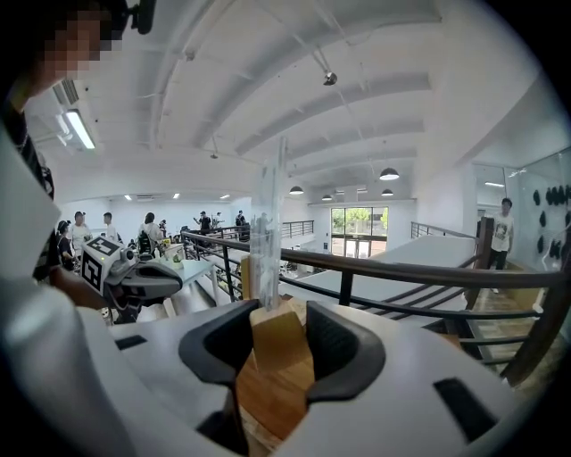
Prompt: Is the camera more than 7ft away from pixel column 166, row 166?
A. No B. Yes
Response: B

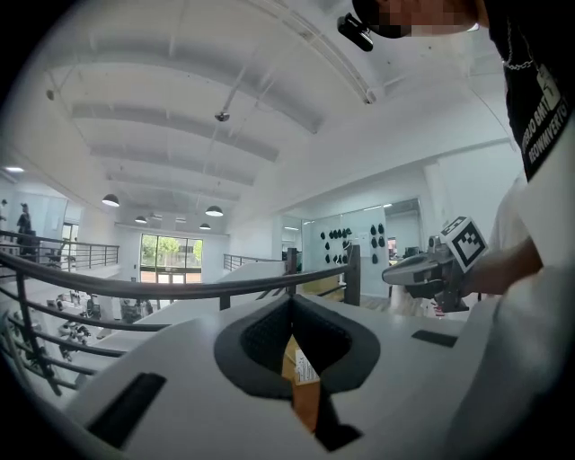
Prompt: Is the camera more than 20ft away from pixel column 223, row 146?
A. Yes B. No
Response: B

